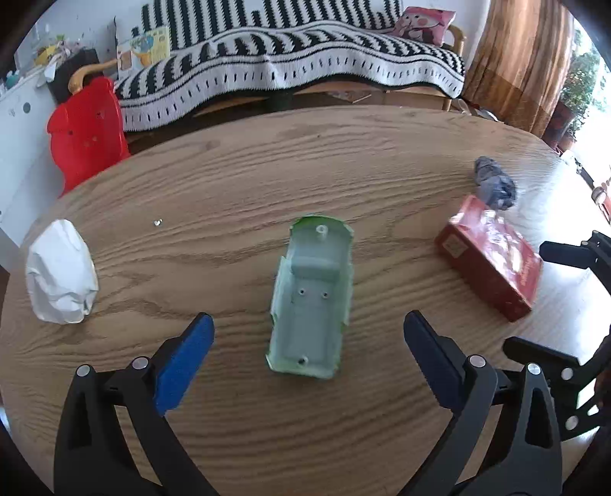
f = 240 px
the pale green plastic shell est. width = 4 cm
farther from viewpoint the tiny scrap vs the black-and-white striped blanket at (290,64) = the black-and-white striped blanket
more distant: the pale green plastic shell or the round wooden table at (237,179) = the round wooden table
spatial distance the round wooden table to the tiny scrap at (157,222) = 8 cm
